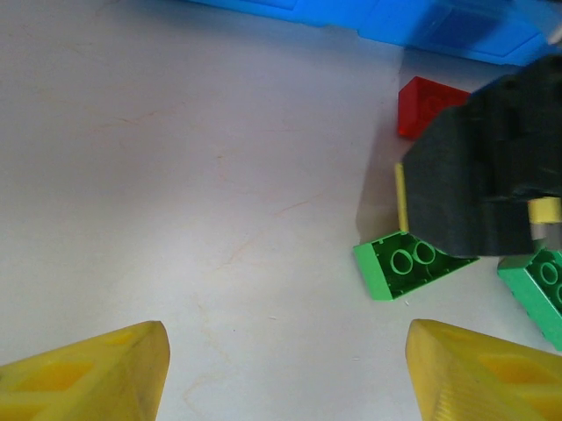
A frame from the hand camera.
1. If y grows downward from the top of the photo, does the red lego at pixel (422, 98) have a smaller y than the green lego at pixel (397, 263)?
yes
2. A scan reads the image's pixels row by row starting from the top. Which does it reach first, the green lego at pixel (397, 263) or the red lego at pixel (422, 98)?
the red lego
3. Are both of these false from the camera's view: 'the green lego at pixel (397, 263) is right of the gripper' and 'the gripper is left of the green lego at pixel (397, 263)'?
no
